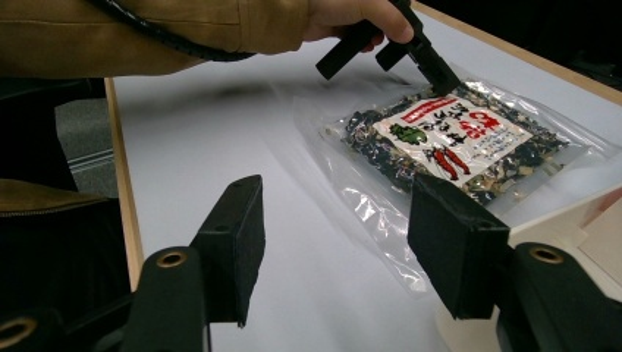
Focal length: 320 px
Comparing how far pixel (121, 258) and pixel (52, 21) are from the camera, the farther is pixel (121, 258).
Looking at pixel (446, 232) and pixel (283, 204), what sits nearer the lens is pixel (446, 232).
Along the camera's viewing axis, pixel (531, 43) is 142.3 centimeters out.
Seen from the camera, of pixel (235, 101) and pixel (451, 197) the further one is pixel (235, 101).
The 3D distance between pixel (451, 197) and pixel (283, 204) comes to 19.3 centimeters.
